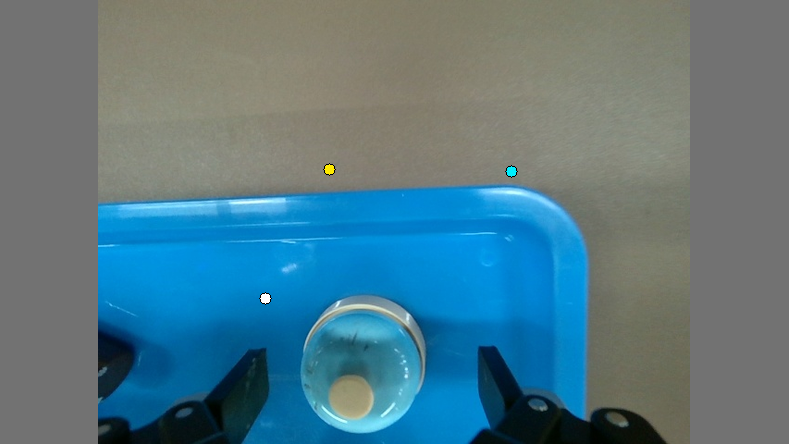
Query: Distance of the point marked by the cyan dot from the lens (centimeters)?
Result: 18.2
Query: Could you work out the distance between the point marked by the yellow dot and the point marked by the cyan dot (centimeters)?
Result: 9.4
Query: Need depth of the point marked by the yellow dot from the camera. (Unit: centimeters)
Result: 19.0
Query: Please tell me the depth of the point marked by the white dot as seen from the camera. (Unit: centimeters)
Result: 19.8
